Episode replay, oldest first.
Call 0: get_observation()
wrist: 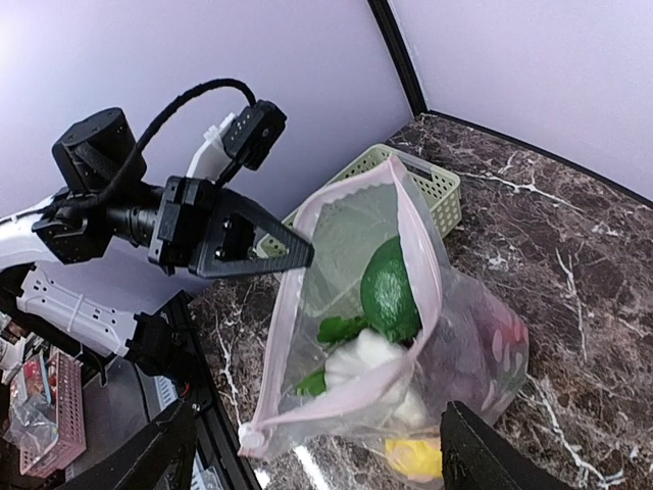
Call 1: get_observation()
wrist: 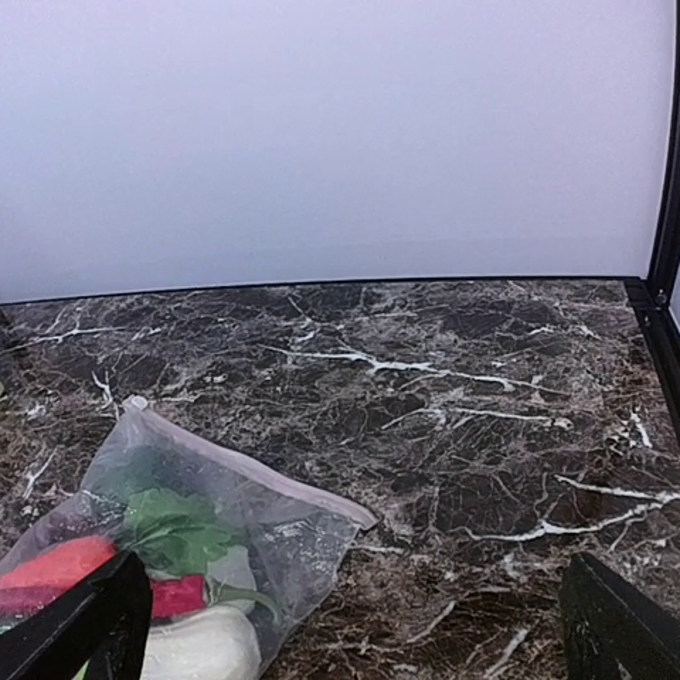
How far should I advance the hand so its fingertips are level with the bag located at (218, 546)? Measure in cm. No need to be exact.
roughly 15 centimeters
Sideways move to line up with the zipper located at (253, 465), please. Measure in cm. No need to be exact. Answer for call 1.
left by 9 centimeters
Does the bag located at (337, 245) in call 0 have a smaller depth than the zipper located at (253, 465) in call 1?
yes
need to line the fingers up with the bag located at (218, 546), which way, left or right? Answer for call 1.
left
